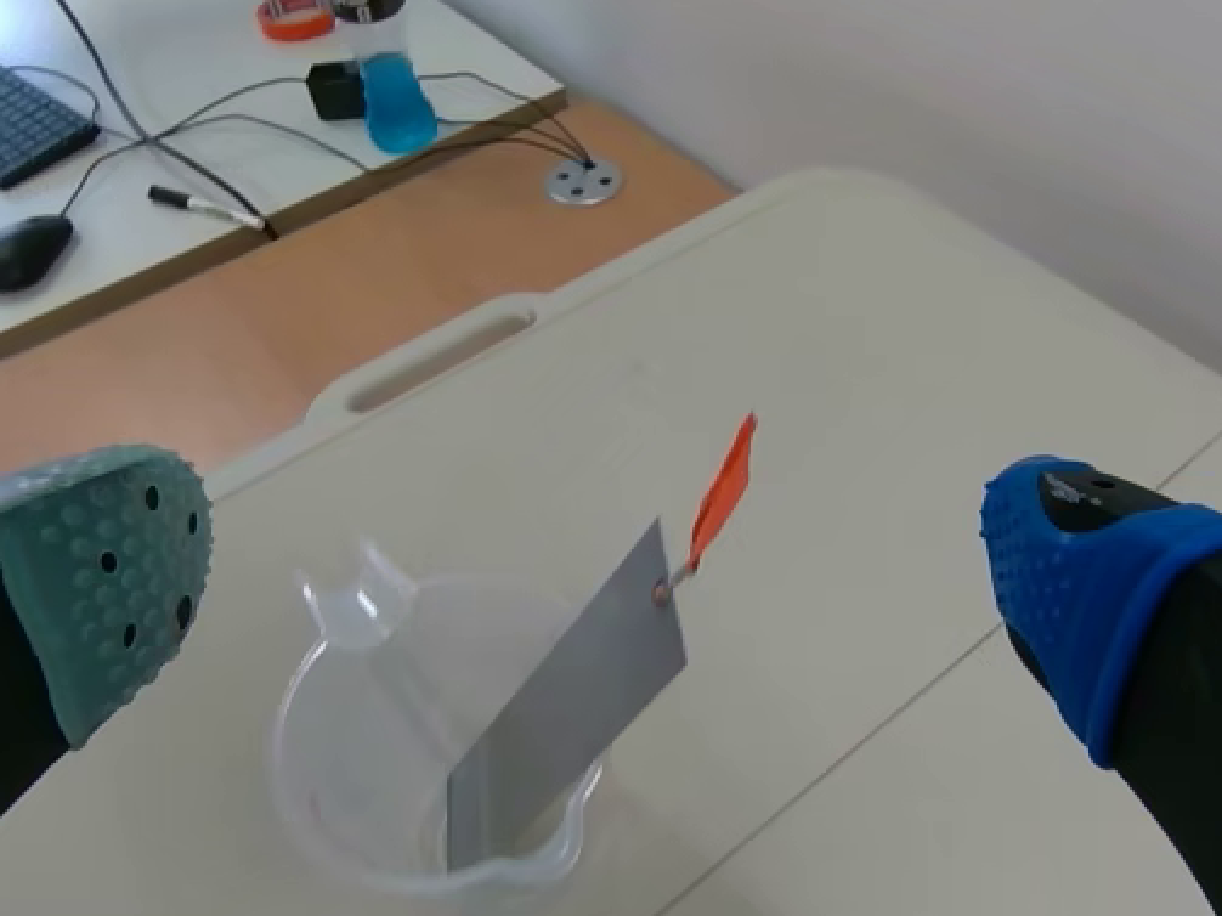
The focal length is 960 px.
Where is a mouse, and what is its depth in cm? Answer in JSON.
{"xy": [20, 253], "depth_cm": 82.9}
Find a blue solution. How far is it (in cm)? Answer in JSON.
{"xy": [404, 125], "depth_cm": 94.1}
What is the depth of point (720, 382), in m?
0.455
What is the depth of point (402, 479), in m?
0.421
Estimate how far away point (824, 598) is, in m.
0.380
